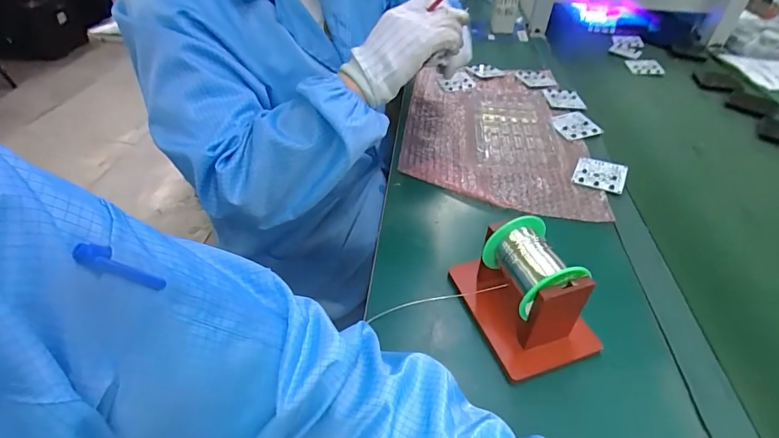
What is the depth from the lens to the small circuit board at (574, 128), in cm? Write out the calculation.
Opposite edges: (551, 118), (603, 132)
Physical size across the line of sight ≈ 9.2 cm
Size in the image = sqrt((603 - 551)^2 + (132 - 118)^2) = 54 px
Focal length ≈ 410 px
Distance from the camera = focal length * physical size / size in the image = 410 * 9.2 / 54 = 69.9 cm
